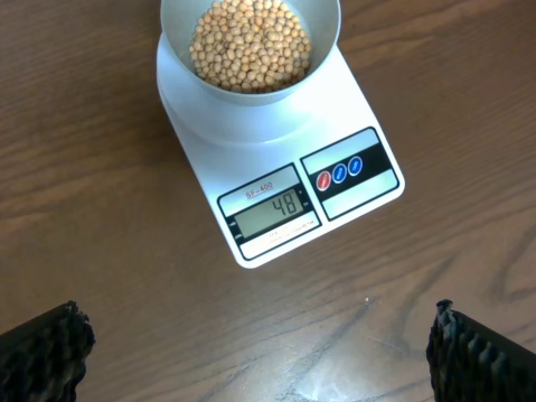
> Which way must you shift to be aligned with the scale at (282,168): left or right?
Right
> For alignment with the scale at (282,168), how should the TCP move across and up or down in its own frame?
1.6 cm to the right, 3.1 cm down
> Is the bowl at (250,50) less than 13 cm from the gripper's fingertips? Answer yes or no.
No
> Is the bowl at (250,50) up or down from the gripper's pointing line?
Up
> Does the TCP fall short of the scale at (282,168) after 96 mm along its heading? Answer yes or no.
Yes
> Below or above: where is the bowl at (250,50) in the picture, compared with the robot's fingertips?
Above
